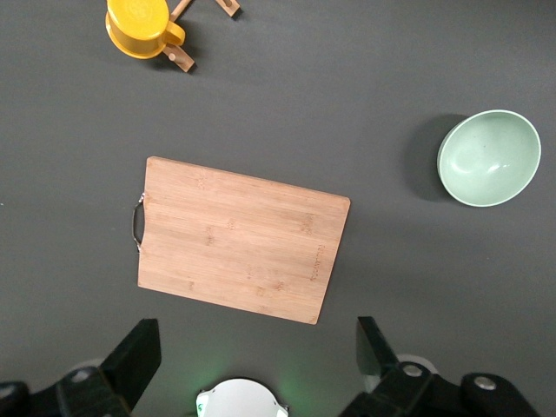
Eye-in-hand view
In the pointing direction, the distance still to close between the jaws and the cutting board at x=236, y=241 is 40.0 cm.
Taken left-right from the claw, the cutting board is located 6.4 cm left.
